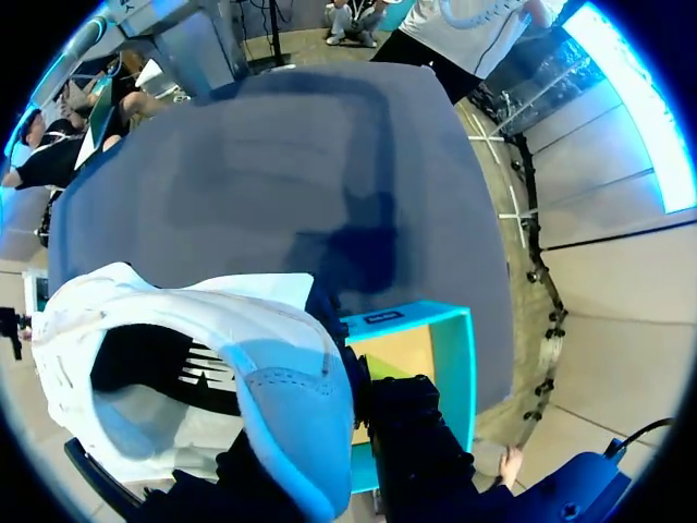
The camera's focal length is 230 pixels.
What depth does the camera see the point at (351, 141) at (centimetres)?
Roughly 43 cm
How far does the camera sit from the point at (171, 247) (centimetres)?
Roughly 39 cm
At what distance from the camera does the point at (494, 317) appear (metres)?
Roughly 0.44 m
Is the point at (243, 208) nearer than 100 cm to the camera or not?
Yes
